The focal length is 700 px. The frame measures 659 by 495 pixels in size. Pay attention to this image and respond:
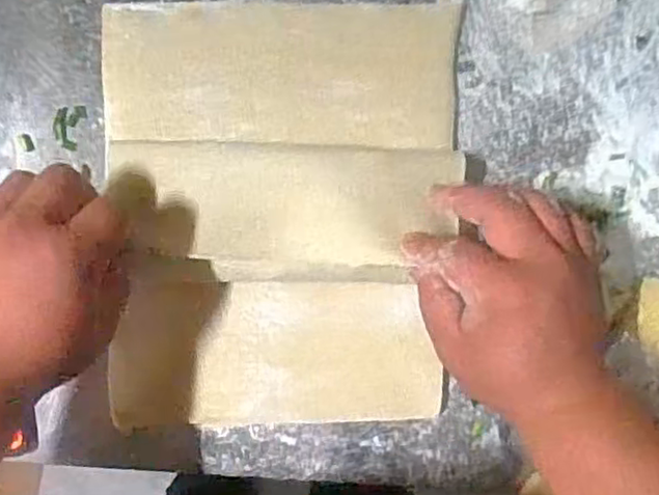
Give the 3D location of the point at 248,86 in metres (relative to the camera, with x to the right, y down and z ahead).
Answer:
(-0.055, -0.101, 0.474)

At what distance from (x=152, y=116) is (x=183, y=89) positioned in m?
0.027

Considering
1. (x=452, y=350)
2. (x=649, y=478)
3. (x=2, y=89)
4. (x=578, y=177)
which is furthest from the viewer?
(x=578, y=177)

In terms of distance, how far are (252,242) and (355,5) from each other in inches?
6.72

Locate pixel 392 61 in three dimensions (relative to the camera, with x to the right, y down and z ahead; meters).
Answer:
(0.038, -0.117, 0.492)

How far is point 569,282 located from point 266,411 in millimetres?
210

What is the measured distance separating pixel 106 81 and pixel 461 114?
23.5 cm

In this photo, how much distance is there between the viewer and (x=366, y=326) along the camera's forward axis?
481 mm

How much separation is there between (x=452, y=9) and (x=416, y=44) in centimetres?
3.1

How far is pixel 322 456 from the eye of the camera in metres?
0.487

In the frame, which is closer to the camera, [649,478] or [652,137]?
[649,478]

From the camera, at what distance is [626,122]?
525 millimetres

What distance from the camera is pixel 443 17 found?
1.633 feet

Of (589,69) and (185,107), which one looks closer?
(185,107)

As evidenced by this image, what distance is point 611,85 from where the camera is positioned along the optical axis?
0.526 metres

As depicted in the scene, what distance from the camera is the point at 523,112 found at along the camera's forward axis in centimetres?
51.5

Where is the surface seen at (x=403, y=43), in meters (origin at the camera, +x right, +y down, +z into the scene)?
(0.045, -0.128, 0.493)

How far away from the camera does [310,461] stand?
48.6cm

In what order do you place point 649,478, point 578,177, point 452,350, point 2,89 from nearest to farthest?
point 649,478
point 452,350
point 2,89
point 578,177

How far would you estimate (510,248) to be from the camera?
387 millimetres

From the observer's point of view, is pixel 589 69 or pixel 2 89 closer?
pixel 2 89

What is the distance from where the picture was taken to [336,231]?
0.442m

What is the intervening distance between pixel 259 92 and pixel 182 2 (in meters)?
0.077
